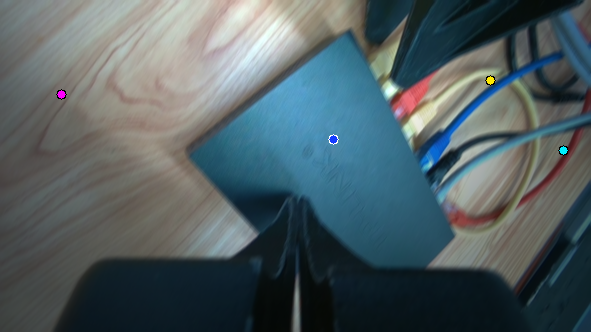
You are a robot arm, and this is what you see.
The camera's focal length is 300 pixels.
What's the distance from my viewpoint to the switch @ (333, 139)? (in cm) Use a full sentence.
The photo places the switch @ (333, 139) at a depth of 15.6 cm.

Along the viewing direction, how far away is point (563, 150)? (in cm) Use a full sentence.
The depth of point (563, 150) is 29.5 cm.

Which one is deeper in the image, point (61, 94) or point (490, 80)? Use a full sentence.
Of the two, point (490, 80) and point (61, 94), the farther is point (490, 80).

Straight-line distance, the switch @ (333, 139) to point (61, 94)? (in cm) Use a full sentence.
The direct distance between the switch @ (333, 139) and point (61, 94) works out to 12.4 cm.

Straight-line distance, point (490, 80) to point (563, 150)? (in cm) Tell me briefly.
Straight-line distance, point (490, 80) to point (563, 150): 14.0 cm.

